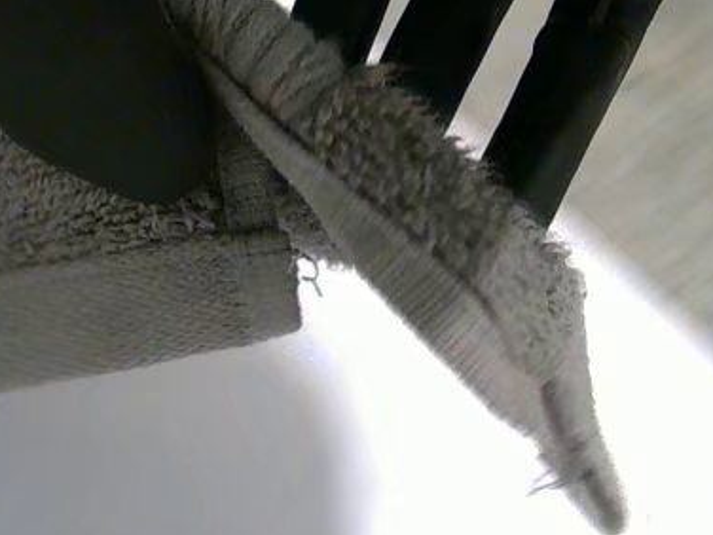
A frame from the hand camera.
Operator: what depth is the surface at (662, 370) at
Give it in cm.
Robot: Close to 50.0 cm.
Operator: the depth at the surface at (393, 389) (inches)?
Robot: Close to 11.2 in.
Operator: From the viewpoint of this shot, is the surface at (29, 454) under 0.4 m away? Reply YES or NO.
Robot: YES
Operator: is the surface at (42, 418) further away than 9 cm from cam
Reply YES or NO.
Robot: YES
